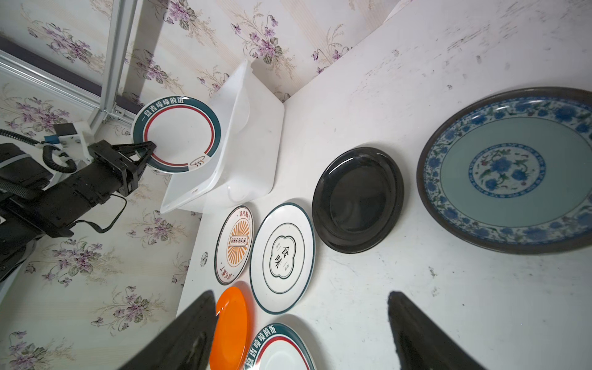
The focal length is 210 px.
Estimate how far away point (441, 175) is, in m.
0.241
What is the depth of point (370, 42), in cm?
41.7
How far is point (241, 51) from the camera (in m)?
0.542
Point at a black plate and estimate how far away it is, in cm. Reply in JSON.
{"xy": [357, 199], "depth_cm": 31.1}
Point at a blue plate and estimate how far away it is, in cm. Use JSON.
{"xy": [509, 170], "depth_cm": 20.1}
